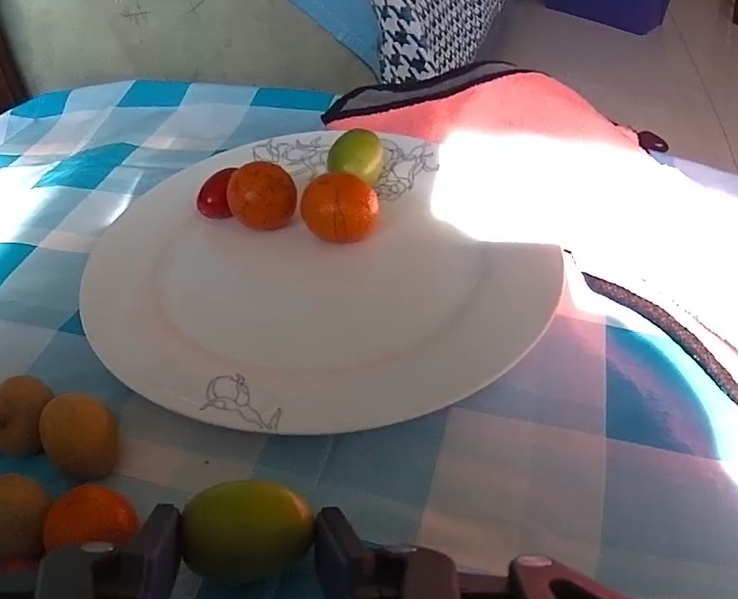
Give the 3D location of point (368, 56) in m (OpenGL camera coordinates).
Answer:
(0.006, 0.178, -0.429)

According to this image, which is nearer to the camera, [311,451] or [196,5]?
[311,451]

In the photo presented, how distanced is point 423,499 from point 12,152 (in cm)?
40.9

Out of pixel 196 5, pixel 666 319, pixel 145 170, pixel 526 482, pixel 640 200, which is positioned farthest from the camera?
pixel 196 5

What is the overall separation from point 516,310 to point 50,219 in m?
0.258

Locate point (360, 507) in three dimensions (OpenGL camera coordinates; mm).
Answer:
(-1, -64, -184)

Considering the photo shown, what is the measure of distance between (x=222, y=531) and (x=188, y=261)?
16.6cm

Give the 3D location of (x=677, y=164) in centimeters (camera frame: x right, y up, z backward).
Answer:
(19.4, 8.7, -34.4)

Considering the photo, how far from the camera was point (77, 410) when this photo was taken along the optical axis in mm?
186

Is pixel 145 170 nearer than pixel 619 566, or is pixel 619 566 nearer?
pixel 619 566

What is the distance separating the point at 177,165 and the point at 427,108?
15.4 cm

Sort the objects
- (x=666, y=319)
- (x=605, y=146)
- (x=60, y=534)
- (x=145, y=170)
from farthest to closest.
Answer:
1. (x=145, y=170)
2. (x=605, y=146)
3. (x=666, y=319)
4. (x=60, y=534)

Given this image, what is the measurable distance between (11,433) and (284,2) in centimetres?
33.3

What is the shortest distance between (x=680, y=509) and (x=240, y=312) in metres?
0.181

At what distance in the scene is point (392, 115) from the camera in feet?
1.169

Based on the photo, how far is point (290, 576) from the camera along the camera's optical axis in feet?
0.546

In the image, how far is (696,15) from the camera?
5.711ft

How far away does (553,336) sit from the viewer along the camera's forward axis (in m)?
0.238

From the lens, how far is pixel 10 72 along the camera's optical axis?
463 mm

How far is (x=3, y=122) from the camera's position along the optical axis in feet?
1.450

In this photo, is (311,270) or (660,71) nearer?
(311,270)

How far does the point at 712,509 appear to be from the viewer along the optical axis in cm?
17.9

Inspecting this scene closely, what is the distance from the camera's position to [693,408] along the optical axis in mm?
211
